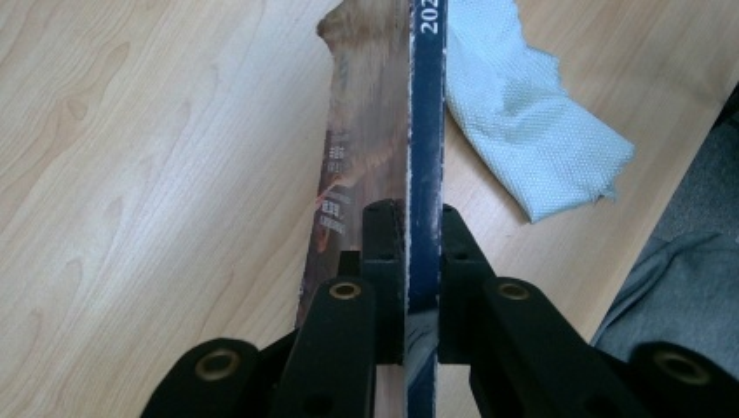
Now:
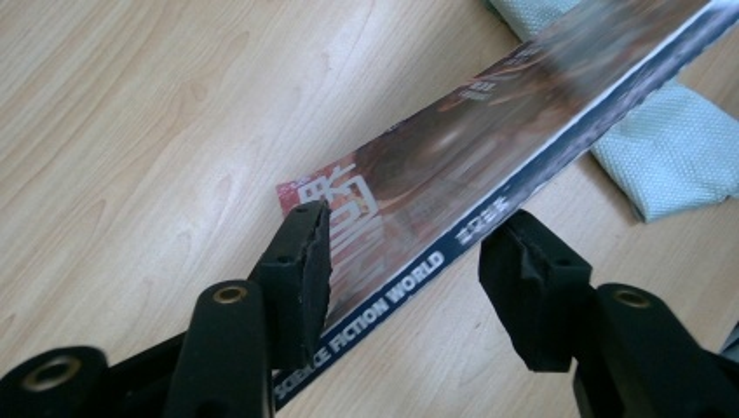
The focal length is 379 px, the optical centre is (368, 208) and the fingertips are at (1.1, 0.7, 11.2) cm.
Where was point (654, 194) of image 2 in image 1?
[537, 197]
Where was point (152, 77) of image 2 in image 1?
[20, 94]
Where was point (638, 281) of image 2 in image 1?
[528, 276]
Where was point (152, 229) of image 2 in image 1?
[36, 258]
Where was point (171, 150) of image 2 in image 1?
[51, 174]
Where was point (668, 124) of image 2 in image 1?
[548, 131]
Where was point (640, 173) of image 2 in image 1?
[524, 178]
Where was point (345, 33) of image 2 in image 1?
[235, 43]
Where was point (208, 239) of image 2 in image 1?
[101, 265]
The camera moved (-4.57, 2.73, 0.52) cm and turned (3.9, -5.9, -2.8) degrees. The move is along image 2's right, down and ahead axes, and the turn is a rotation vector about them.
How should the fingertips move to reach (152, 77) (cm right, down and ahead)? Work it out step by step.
Match in image 1: (20, 94)
Lens distortion: small
Corrected for the turn = (20, 94) rotated by (-3.9, 5.9, 2.8) degrees = (96, 115)
Shift in x = 96 - 152 = -56 px
Pixels from centre = 96 - 368 = -272 px
Depth = (focal length * move right - pixels from centre * move ahead) / shift = (379 * (-4.57) - (-272) * 0.52) / (-56) = (-1732.03 - (-141.44)) / (-56) = -1590.59 / (-56) = 28.4 cm
Right of the camera: about -16.4 cm
Down from the camera: about -10.0 cm
Offset = (right, down, depth) - fingertips = (-16.4, -10.0, 28.4) - (1.1, 0.7, 11.2) = (-17.5, -10.7, 17.2) cm
Between the fingers? no
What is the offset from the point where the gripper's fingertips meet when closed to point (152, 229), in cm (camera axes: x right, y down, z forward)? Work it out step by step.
Match in image 1: (36, 258)
Lens distortion: small
Corrected for the turn = (36, 258) rotated by (-3.9, 5.9, 2.8) degrees = (94, 265)
Shift in x = 94 - 152 = -58 px
Pixels from centre = 94 - 368 = -274 px
Depth = (focal length * move right - pixels from centre * move ahead) / shift = (379 * (-4.57) - (-274) * 0.52) / (-58) = (-1732.03 - (-142.48)) / (-58) = -1589.55 / (-58) = 27.4 cm
Right of the camera = (x - centre x) * depth / focal length = (152 - 368) * 27.4 / 379 = -15.6 cm
Down from the camera = (y - centre y) * depth / focal length = (229 - 208) * 27.4 / 379 = 1.5 cm
Offset = (right, down, depth) - fingertips = (-15.6, 1.5, 27.4) - (1.1, 0.7, 11.2) = (-16.7, 0.8, 16.2) cm
Between the fingers? no
